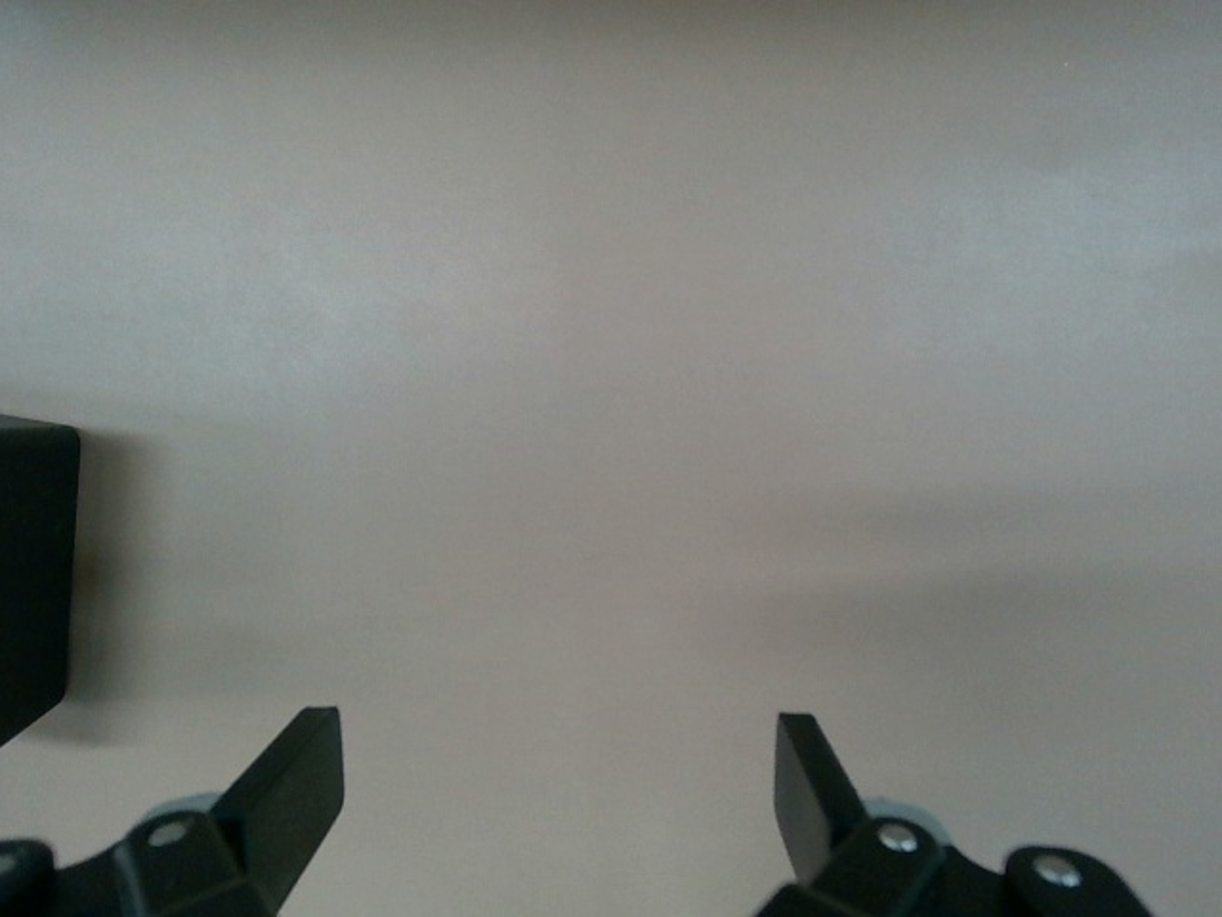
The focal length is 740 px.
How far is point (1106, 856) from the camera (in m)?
0.575
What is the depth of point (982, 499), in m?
0.551
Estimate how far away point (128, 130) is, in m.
0.536
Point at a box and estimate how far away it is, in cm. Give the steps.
Pixel: (35, 575)
Opposite edges: (41, 423), (41, 717)
Size in the image = 717 - 423 = 294 px
True size ≈ 21.6 cm
Distance = focal length · true size / size in the image = 740 · 21.6 / 294 = 54.4 cm
